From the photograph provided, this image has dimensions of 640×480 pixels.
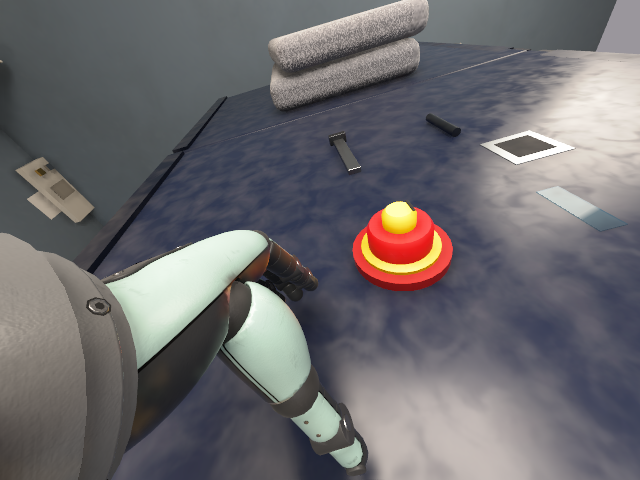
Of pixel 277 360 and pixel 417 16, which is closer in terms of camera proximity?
pixel 277 360

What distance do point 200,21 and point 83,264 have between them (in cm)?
160.9

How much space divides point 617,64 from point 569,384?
2.361 ft

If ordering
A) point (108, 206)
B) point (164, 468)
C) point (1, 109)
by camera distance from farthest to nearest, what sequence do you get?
point (108, 206) → point (1, 109) → point (164, 468)

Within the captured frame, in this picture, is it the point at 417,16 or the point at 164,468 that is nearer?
the point at 164,468

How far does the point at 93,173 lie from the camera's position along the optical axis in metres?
1.795

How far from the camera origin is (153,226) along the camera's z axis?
0.450 m

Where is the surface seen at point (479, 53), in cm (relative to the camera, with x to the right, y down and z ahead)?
(53.5, -62.6, 82.2)

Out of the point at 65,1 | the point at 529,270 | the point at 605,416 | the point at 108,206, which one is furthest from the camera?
the point at 108,206

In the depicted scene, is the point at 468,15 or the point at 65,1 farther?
the point at 468,15

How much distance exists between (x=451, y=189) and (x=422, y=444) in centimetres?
28.5

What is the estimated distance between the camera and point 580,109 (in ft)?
1.319

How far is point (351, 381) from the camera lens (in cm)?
18.6

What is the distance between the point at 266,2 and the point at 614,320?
1.865 meters

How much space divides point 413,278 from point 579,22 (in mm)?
2565

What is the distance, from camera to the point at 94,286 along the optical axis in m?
0.048

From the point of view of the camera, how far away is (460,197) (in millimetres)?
312

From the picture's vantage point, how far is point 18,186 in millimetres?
1560

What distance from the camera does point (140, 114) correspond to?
5.248 feet

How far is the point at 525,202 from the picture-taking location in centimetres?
27.9

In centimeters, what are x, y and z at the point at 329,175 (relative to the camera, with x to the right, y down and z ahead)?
(1.7, -11.5, 43.6)

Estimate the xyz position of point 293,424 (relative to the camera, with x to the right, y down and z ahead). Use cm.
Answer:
(-1.9, 13.2, 17.5)

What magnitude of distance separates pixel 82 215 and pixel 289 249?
7.665 ft
